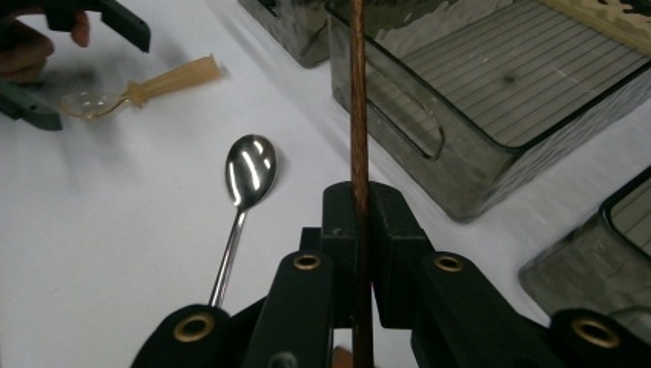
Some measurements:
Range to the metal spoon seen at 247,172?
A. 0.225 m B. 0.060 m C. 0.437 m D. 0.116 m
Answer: A. 0.225 m
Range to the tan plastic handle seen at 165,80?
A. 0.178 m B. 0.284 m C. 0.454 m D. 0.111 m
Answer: B. 0.284 m
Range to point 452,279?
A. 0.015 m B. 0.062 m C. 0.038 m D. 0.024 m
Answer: B. 0.062 m
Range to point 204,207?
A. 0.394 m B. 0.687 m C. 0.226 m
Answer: C. 0.226 m
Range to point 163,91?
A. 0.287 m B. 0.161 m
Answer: A. 0.287 m
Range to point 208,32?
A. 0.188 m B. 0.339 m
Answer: B. 0.339 m
